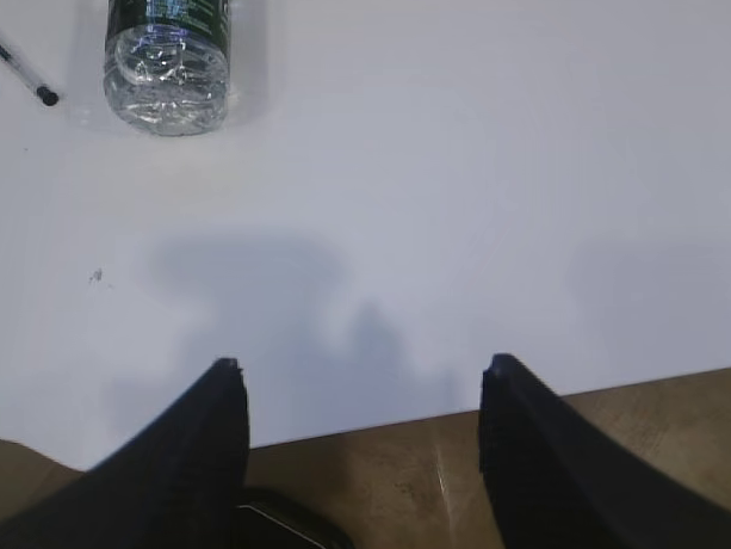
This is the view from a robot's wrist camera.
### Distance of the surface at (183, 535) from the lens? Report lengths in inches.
3.2 in.

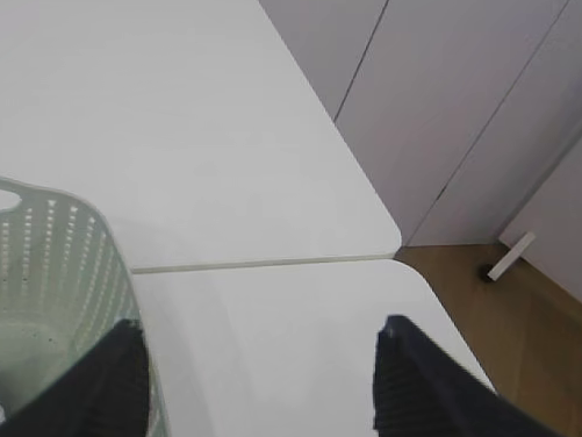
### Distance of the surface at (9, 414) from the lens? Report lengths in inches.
11.6 in.

